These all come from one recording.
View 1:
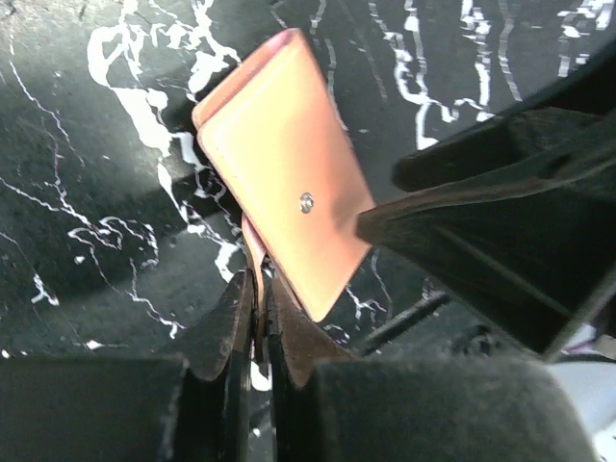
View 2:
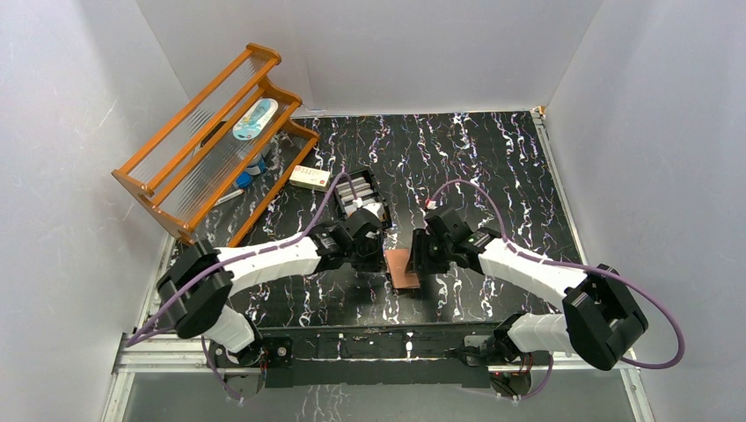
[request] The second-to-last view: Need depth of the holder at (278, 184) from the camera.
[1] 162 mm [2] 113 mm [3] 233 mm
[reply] [1] 162 mm
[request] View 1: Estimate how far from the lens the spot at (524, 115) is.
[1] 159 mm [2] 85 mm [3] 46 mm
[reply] [1] 159 mm
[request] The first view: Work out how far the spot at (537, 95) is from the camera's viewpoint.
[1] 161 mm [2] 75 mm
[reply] [1] 161 mm
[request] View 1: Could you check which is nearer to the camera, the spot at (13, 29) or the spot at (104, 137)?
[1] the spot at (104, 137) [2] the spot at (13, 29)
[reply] [2] the spot at (13, 29)
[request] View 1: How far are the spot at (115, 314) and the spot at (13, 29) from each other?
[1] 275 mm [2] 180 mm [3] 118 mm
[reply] [3] 118 mm
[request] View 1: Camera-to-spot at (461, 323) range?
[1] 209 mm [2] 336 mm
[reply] [2] 336 mm
